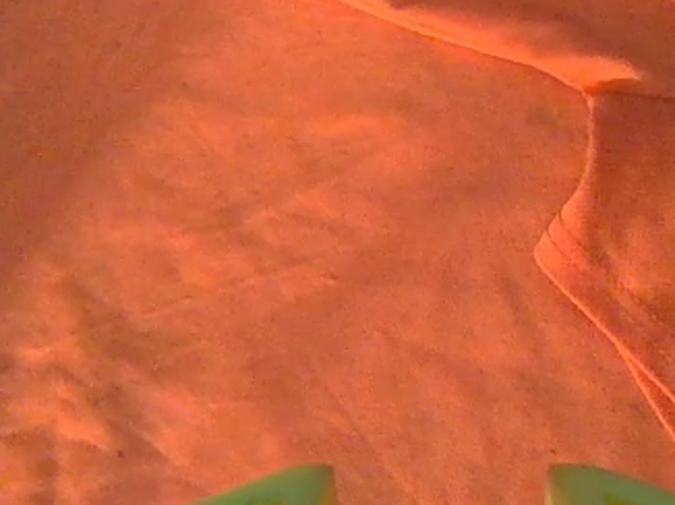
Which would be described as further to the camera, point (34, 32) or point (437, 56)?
point (34, 32)

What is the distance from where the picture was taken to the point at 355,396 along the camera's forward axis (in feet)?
0.923

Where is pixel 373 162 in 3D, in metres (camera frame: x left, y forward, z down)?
(-0.014, 0.298, -0.033)

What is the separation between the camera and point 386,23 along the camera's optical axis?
1.012 ft

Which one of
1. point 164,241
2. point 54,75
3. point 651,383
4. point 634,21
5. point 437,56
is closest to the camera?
point 651,383

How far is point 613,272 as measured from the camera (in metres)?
0.252

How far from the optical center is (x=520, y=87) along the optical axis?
27.9 cm

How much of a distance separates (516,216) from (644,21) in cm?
8.0

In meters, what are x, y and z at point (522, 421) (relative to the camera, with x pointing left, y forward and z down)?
(-0.059, 0.256, 0.054)

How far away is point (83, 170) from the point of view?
0.353 m

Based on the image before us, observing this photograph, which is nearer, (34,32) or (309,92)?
(309,92)

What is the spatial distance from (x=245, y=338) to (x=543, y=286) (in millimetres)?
110

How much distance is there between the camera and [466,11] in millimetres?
290

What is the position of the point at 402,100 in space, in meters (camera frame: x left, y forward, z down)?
(-0.025, 0.298, -0.057)

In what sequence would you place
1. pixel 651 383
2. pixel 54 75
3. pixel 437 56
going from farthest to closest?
pixel 54 75
pixel 437 56
pixel 651 383

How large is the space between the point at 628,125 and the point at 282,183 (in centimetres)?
12.9

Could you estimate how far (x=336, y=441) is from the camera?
28.0 cm

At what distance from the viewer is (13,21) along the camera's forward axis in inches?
15.42

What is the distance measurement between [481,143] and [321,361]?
0.311ft

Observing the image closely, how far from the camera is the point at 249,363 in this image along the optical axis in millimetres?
301

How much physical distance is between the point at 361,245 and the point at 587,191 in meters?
0.082

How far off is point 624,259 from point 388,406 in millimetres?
92

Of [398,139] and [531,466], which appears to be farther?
[398,139]
